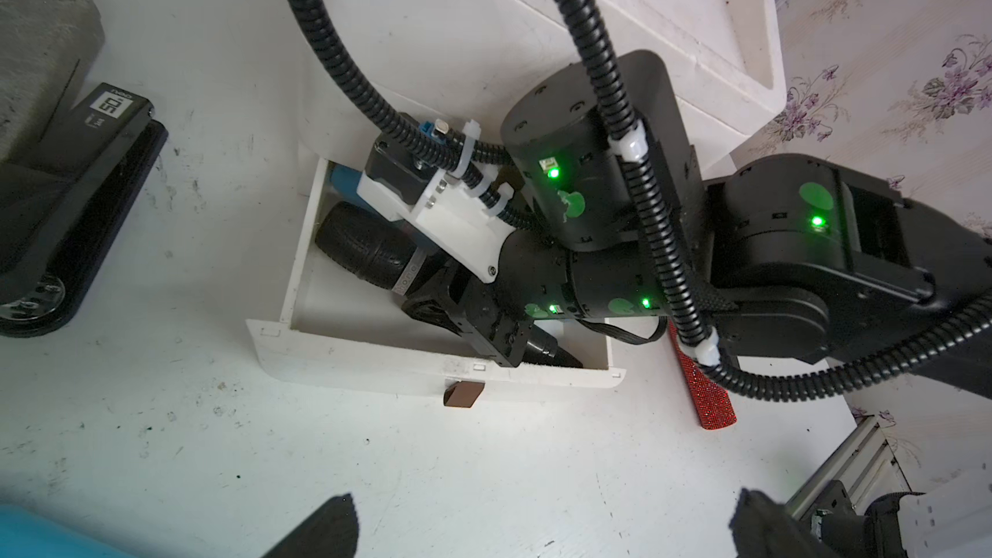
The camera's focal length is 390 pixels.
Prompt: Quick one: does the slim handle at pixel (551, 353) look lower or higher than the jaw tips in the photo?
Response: higher

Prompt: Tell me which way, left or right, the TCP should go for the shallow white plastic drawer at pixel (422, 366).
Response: left

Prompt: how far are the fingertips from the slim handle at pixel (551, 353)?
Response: 216 mm

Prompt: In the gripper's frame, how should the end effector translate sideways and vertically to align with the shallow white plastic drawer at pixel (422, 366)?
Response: 82 mm to the left, 65 mm down

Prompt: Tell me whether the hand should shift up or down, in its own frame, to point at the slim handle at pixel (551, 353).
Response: down

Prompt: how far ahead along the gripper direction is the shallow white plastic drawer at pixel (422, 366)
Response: 141 mm

